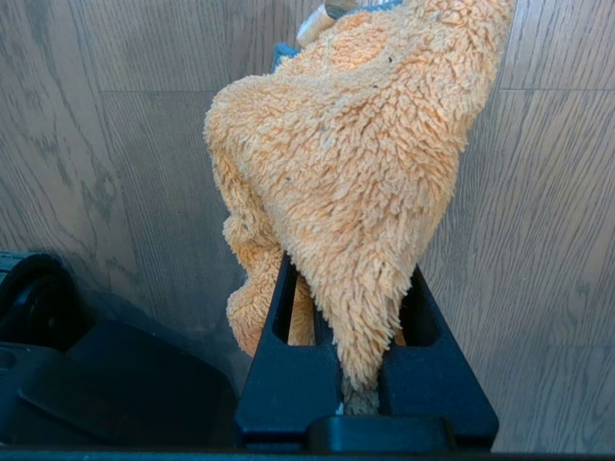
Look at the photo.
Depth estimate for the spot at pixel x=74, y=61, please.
Its depth is about 389 millimeters.

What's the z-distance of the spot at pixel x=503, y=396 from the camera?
571 millimeters, roughly.

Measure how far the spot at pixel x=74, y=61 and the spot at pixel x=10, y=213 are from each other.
Around 200 millimeters, point to point.

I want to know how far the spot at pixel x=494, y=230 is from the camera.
Looks like 455 millimeters.

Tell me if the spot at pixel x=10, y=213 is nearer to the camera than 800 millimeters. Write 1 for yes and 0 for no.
1

